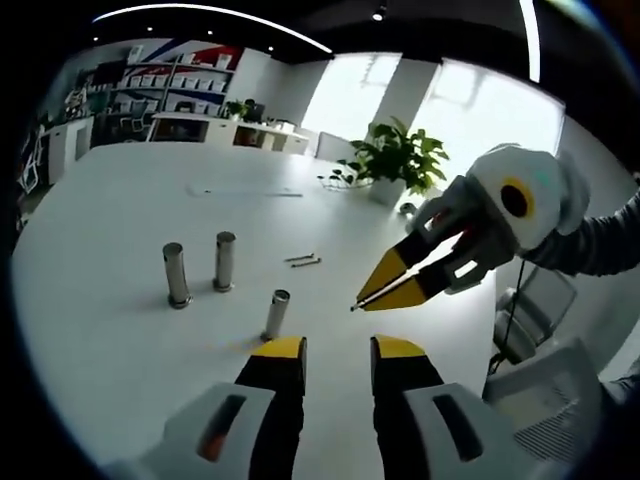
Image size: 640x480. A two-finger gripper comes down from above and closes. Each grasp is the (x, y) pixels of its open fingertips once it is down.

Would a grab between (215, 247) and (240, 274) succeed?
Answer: Yes

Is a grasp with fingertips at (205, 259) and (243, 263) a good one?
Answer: Yes

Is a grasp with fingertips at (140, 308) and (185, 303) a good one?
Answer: No

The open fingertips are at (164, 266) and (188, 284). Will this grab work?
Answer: Yes

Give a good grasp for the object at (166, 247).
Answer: [[155, 277], [195, 273]]

